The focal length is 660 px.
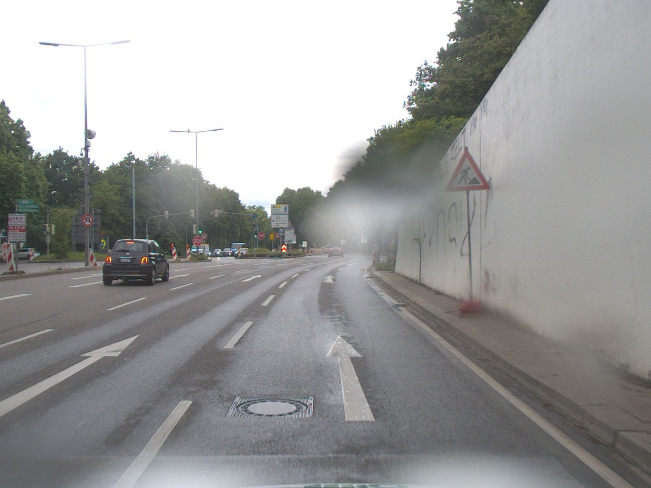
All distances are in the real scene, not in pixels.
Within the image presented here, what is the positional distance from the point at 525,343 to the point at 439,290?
8.88 m

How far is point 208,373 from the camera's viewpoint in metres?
7.59

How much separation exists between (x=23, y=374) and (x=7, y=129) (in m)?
72.1

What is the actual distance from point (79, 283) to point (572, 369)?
1844 centimetres

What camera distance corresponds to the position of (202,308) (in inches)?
571

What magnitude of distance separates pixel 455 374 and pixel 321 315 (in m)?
5.93

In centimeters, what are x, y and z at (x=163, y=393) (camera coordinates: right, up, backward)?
(-162, -142, -658)

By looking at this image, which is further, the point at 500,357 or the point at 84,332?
the point at 84,332

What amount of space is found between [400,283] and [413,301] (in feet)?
17.4

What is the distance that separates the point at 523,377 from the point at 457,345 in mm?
2391

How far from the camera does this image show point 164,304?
15.2 metres

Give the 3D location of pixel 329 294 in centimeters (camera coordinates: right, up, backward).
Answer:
(12, -136, -1868)

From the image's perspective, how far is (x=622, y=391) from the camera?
603cm

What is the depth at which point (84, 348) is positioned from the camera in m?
9.15

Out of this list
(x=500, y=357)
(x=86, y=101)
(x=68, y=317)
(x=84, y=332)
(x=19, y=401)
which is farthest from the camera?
(x=86, y=101)

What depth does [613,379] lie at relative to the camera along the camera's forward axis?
652 centimetres

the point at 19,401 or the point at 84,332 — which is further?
the point at 84,332

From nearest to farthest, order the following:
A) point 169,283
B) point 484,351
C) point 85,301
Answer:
point 484,351 < point 85,301 < point 169,283

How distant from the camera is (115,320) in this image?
12.3 metres

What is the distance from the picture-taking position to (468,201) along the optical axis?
47.2 feet

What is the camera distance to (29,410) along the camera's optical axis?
5.93 meters

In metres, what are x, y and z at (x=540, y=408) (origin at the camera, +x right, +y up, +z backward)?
(2.01, -1.46, -6.15)

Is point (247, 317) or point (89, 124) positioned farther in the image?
point (89, 124)
